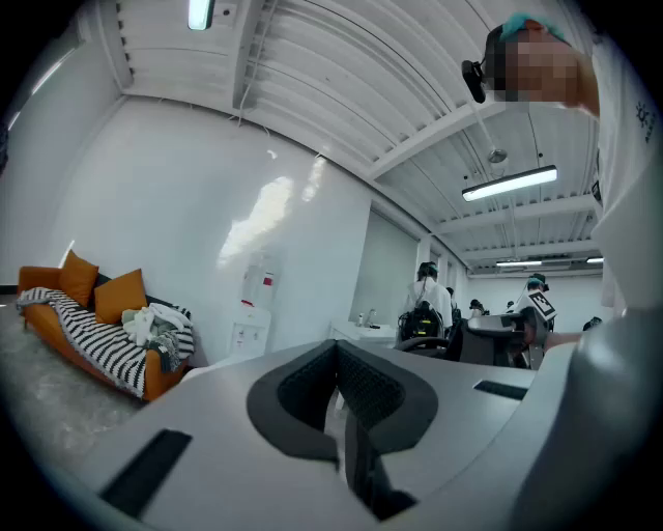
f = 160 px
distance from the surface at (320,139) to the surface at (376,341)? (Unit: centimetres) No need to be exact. 237 cm
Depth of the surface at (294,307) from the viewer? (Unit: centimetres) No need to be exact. 154 cm
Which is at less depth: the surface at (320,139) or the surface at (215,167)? the surface at (215,167)
